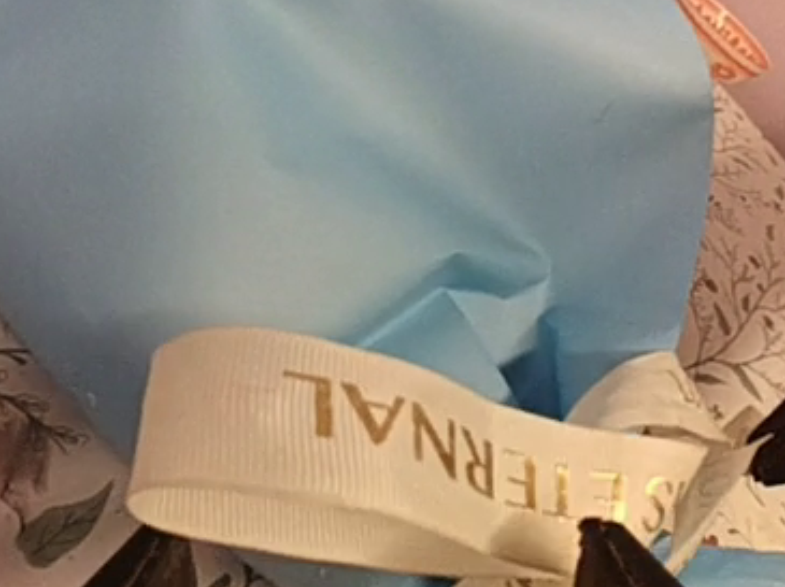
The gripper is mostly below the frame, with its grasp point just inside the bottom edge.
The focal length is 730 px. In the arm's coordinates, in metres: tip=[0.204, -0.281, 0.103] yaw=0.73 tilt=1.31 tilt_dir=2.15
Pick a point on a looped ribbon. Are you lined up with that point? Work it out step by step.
Looped ribbon: at (293, 446)
Spot straight below the gripper: (380, 559)
Gap right in the picture ≈ -0.018 m
Gap up in the picture ≈ 0.010 m
Picture right, in the arm's axes = (cos(yaw), sin(yaw)) = (cos(0.73), sin(0.73)) = (0.745, 0.667)
Picture up, in the arm's axes = (-sin(yaw), cos(yaw)) = (-0.667, 0.745)
Move = gap right × picture right + gap up × picture up = -0.018 × (0.745, 0.667) + 0.010 × (-0.667, 0.745) = (-0.020, -0.005) m
New position = tip + move = (0.204, -0.281) + (-0.020, -0.005) = (0.184, -0.286) m
Length of the move = √((-0.020)² + (-0.005)²) = 0.021 m
Lined up (within 0.02 m)? 0.021 ≥ 0.02, so no
